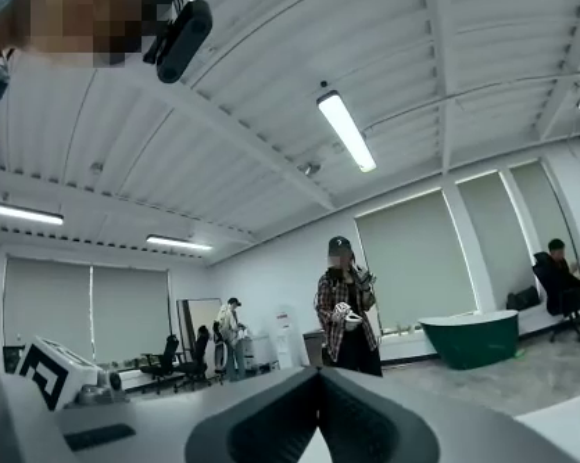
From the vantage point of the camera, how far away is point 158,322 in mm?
3775

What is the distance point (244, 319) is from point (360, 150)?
391.9cm

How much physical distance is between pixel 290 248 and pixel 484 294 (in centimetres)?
337.5

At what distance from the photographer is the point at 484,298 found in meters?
2.066

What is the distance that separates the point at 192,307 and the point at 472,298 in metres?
5.256

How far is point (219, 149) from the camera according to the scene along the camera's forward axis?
88.49 inches

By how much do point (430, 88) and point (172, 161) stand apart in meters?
2.879

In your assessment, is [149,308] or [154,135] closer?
[154,135]

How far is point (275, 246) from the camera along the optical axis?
424.0cm

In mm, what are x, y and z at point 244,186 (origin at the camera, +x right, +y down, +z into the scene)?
(-634, -635, 2937)

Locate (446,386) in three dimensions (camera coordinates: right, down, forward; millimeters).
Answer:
(1590, 1572, 1414)

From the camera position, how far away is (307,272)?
3.710m

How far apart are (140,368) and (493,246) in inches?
247.53

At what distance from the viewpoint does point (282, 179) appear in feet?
9.569

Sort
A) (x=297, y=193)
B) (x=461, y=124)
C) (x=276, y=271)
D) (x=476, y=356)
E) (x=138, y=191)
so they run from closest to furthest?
(x=476, y=356)
(x=461, y=124)
(x=138, y=191)
(x=297, y=193)
(x=276, y=271)

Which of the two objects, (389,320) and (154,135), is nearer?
(154,135)

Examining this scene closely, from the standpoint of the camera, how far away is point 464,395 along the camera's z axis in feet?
3.675

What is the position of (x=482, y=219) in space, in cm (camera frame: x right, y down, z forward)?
(282.8, -27.7, 235.6)

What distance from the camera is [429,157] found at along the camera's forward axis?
106.77 inches

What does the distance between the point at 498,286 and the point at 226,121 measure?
389.7 cm

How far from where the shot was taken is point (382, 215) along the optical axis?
3.353 m

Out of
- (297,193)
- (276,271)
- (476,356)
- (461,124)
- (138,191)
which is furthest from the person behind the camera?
(276,271)

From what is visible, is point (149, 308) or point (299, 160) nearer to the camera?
point (299, 160)
